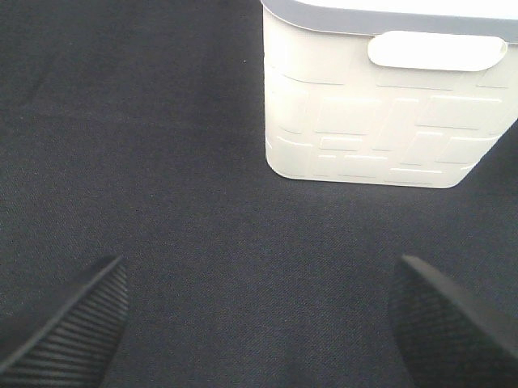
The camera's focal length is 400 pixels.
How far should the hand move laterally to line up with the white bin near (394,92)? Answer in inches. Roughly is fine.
Approximately 4 in to the right.

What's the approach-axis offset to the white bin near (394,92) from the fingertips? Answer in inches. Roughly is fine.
It's 8 in.

